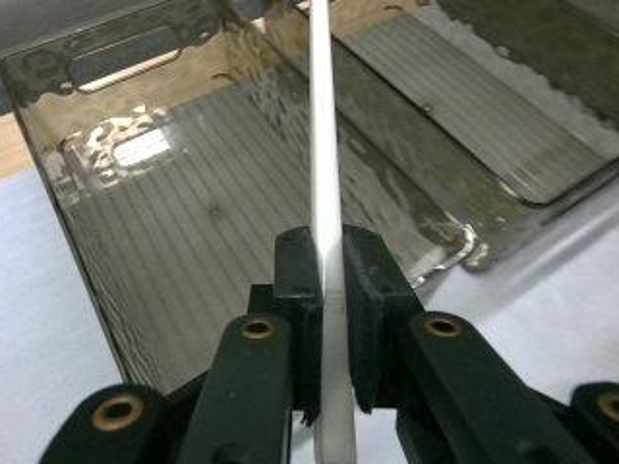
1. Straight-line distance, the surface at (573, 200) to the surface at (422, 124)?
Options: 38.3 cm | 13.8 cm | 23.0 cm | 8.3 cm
8.3 cm
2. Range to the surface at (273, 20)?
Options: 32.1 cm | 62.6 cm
32.1 cm
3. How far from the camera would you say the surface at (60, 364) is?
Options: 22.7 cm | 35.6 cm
22.7 cm
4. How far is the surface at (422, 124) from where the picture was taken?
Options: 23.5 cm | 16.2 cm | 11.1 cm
23.5 cm
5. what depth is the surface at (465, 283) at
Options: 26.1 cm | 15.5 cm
26.1 cm
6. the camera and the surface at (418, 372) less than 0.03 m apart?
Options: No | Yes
No
